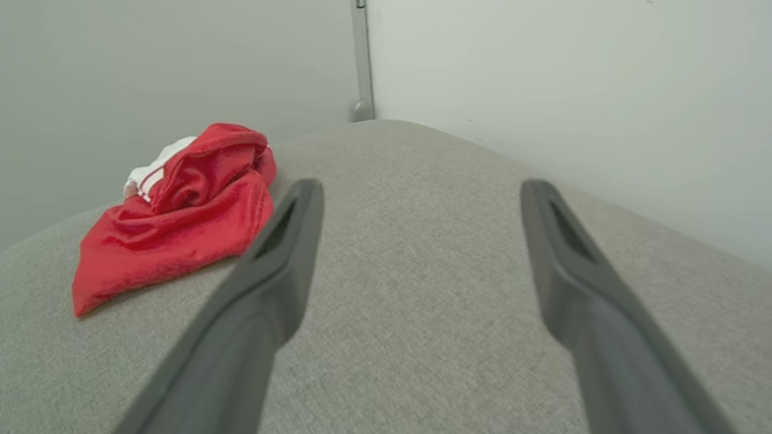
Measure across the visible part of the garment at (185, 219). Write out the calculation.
Real size ≈ 19.6 cm
Opposite edges: (74, 305), (271, 154)
Size in the image = sqrt((271 - 74)^2 + (305 - 154)^2) = 248 px
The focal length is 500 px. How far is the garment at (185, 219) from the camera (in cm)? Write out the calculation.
Depth = focal length * real size / size in the image = 500 * 19.6 / 248 = 39.5 cm
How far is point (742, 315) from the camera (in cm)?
33.6
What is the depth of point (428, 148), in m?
0.58
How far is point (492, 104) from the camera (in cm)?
78.3
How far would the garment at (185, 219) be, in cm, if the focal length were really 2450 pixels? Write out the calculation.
Depth = focal length * real size / size in the image = 2450 * 19.6 / 248 = 193.6 cm
